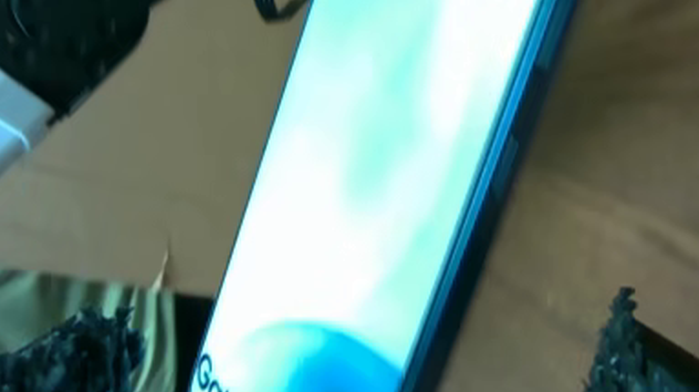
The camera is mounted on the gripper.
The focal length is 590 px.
From where the picture was taken, the phone at <409, 132> is about 4.1 inches away.
Getting the TCP in line with the phone at <409, 132> takes 0.3 inches to the right and 1.1 inches up.
